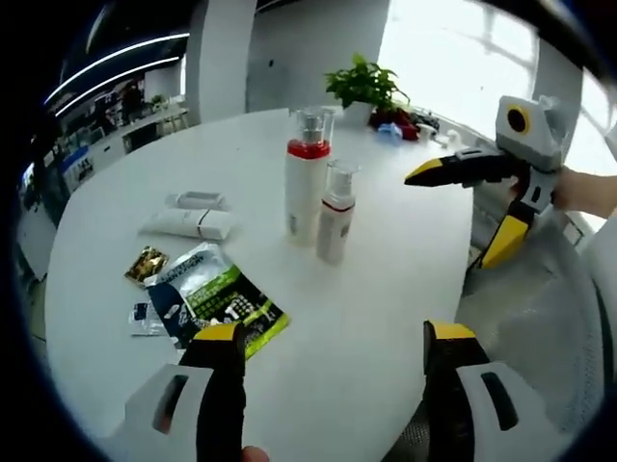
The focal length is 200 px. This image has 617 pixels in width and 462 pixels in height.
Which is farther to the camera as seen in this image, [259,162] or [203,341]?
[259,162]

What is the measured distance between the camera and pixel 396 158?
595mm

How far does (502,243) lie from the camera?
0.353 ft

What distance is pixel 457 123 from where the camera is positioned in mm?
1580

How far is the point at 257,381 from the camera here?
0.139 metres

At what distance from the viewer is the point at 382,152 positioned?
1.997 ft

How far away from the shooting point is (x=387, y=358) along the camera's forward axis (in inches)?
6.67

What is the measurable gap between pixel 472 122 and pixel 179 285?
246.5 cm

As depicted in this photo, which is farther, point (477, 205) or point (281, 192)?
point (477, 205)

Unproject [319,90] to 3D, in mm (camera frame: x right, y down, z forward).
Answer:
(-113, -1911, 2163)

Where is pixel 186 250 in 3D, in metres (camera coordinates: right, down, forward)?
(-0.193, 0.018, 0.229)

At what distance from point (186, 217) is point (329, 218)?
0.679 feet

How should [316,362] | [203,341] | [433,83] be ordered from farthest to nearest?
[433,83] → [316,362] → [203,341]

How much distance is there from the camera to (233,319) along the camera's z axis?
0.177 m

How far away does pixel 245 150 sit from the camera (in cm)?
49.2

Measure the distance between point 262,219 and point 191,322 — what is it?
17.9 cm

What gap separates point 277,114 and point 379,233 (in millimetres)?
988

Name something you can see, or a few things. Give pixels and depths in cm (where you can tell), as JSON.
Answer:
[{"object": "red-collared pump bottle", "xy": [307, 175], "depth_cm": 19.9}, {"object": "larger white tube", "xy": [188, 223], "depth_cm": 23.3}, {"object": "green-and-dark packet", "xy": [214, 302], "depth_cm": 18.4}, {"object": "small tube", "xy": [198, 199], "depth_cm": 26.9}, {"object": "gold sachet", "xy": [147, 265]}, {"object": "white table", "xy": [386, 298], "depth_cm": 22.2}]
